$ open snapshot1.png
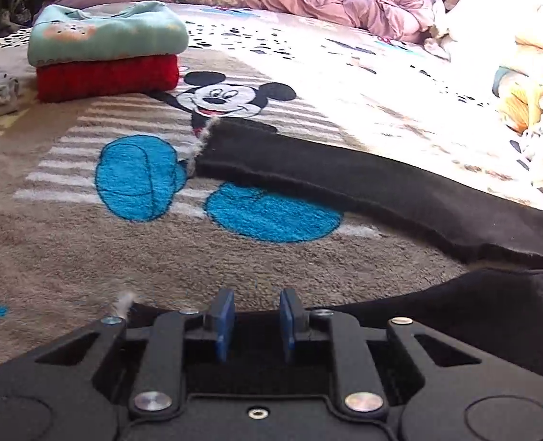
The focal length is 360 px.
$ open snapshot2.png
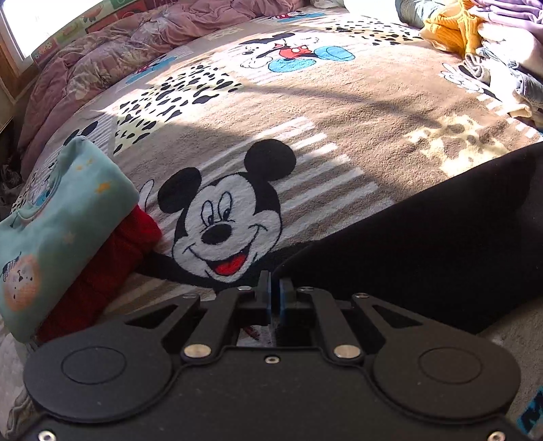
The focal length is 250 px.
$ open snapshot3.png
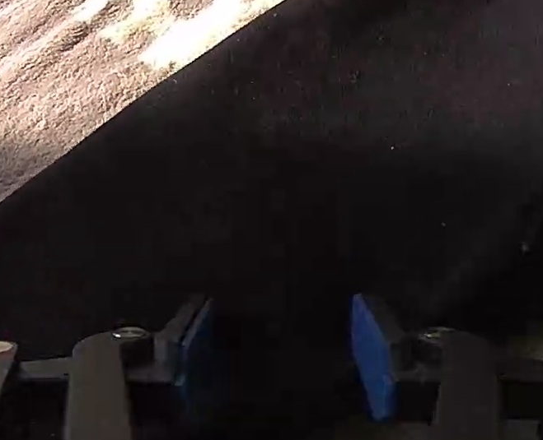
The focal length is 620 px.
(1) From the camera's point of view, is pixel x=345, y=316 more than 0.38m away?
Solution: No
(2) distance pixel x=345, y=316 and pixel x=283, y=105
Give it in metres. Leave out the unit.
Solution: 0.073
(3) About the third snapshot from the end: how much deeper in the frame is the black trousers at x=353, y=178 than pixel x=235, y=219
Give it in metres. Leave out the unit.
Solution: 0.061
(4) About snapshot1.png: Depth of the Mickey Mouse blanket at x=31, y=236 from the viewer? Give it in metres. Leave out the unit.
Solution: 0.211
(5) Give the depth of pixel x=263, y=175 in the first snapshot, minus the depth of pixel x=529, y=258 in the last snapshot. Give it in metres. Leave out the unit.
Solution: 0.147
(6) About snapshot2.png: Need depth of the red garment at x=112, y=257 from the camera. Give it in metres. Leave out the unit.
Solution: 0.202
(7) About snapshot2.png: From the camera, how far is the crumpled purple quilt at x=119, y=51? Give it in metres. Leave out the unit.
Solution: 0.749
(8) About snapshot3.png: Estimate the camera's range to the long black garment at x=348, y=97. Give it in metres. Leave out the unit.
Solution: 0.192
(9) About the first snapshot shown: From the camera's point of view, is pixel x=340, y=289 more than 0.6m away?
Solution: No
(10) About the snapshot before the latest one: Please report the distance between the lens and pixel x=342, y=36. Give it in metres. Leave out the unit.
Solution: 0.523
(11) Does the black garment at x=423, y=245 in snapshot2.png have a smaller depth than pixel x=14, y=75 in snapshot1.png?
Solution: Yes
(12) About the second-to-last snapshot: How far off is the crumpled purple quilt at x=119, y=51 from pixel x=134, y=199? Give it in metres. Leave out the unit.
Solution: 1.036
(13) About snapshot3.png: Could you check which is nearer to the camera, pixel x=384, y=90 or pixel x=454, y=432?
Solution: pixel x=454, y=432
